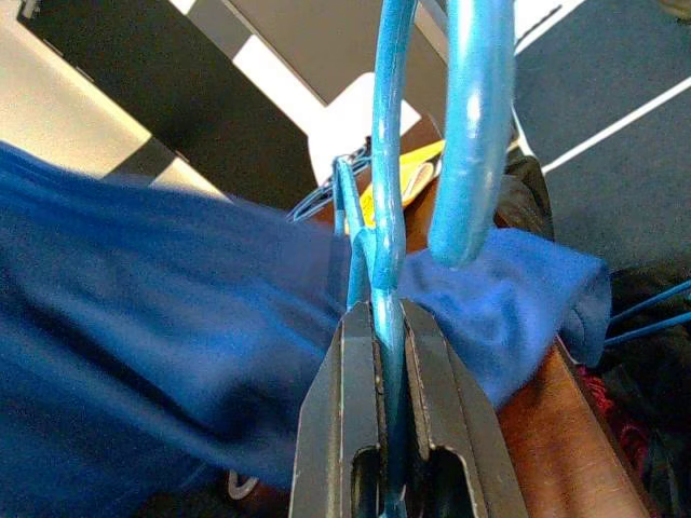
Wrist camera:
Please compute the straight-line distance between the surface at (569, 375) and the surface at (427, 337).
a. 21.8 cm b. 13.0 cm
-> b
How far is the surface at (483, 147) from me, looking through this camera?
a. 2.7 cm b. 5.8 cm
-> b
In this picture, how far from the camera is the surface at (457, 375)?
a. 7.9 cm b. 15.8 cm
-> a
